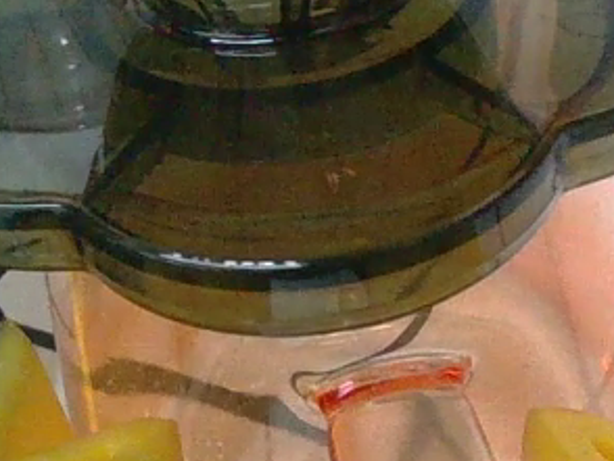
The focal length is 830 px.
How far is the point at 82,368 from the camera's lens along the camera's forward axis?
17.9 centimetres

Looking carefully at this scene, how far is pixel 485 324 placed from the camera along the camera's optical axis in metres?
0.171

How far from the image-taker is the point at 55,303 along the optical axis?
192 millimetres

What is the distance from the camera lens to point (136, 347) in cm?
17.9

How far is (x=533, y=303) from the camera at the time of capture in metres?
0.173

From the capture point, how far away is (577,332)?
16.6 centimetres

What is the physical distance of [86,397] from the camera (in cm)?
17.4

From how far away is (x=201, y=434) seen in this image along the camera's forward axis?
164 mm

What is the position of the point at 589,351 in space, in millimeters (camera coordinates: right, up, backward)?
(56, -24, -163)

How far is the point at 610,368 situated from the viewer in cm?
16.0
